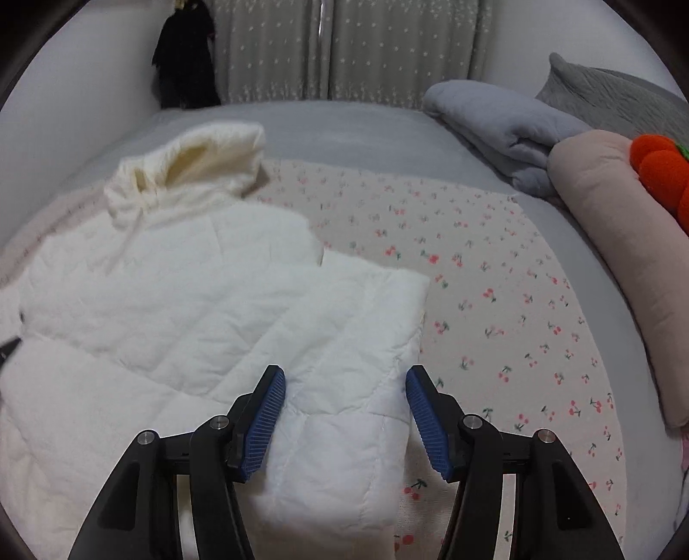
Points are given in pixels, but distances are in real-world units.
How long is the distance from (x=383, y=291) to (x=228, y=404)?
0.111 metres

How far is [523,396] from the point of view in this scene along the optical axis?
14.9 cm

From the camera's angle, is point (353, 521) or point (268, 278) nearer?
point (353, 521)

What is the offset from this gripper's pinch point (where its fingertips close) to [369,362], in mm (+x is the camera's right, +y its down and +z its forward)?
(10, -7, 1)

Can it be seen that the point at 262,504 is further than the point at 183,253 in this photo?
No

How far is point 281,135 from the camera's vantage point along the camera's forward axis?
51.1 cm

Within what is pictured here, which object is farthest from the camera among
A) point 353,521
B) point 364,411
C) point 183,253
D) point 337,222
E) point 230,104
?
point 230,104

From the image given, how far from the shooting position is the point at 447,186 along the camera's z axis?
374mm

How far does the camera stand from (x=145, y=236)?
0.210 metres

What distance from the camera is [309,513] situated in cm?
7.8

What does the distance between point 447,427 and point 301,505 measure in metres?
0.062

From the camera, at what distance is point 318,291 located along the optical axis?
0.163 meters

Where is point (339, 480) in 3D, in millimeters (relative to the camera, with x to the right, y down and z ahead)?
(-3, 70, 89)

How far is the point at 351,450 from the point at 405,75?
2.498 meters

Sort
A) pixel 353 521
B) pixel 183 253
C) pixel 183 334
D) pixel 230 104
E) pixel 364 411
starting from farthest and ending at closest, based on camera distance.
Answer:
pixel 230 104
pixel 183 253
pixel 183 334
pixel 364 411
pixel 353 521

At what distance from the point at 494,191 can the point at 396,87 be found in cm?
204.4

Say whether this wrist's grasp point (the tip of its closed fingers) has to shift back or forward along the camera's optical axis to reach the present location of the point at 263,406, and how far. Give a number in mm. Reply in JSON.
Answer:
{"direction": "back", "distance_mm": 41}

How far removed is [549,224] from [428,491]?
44.7cm

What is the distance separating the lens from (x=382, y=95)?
172.7 cm

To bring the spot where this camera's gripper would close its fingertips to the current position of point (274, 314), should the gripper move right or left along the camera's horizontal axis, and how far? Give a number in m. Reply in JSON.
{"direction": "left", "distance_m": 0.043}

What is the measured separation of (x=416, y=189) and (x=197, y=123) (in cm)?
86.5

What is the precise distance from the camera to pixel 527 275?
0.239 meters

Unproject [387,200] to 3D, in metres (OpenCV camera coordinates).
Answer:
(0.052, -0.126, 0.313)

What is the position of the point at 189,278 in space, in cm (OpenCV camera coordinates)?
(-11.2, -1.7, 16.8)

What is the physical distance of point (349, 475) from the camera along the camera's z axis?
9.0 cm

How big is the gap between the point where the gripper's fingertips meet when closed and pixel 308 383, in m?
0.020

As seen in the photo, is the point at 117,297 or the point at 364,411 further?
the point at 117,297
